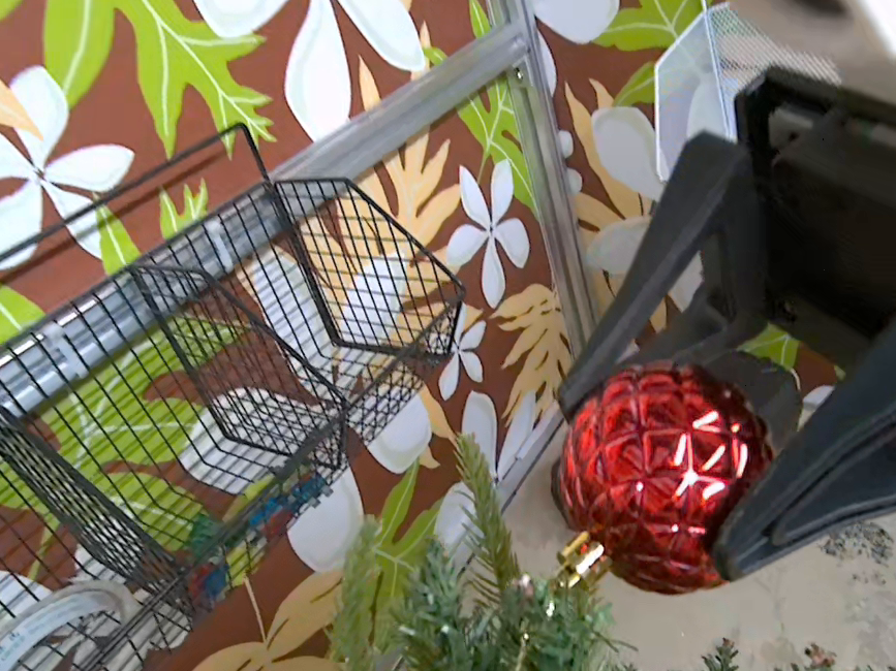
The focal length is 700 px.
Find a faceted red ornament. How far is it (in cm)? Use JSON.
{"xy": [668, 439], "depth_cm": 15.9}
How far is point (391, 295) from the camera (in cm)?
63.1
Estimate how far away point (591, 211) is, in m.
0.818
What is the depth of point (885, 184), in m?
0.154
